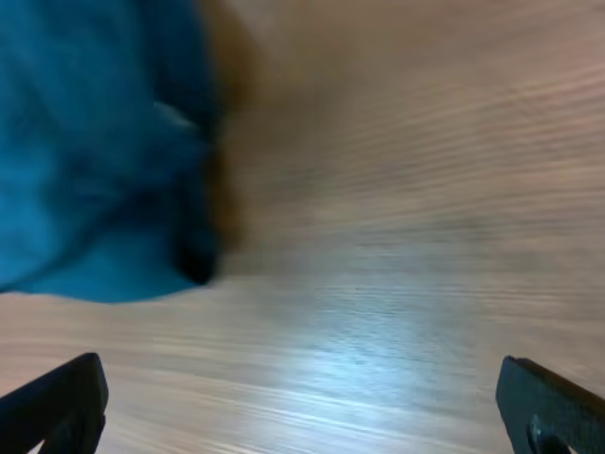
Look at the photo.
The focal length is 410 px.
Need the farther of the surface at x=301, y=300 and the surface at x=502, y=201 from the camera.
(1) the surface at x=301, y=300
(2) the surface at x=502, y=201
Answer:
(1)
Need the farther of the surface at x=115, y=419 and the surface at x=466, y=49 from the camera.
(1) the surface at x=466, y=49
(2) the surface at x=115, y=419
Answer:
(2)
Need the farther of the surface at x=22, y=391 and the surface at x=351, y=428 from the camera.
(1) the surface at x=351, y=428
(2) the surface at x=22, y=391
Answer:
(1)
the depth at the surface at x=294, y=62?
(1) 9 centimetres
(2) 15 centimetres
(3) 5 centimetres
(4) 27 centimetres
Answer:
(2)
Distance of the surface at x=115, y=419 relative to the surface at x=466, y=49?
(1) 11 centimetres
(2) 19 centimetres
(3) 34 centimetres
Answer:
(3)
